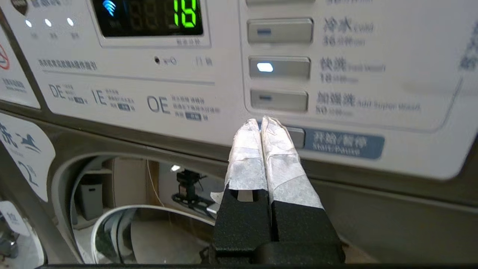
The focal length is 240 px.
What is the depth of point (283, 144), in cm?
10.7
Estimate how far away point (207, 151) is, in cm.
16.5
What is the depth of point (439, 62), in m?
0.09
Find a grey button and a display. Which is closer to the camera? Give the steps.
Grey button: pixel (282, 30), depth ≈ 10.8 cm
Display: pixel (130, 18), depth ≈ 13.9 cm
Compare the depths: 10.8 < 13.9
Closer: grey button
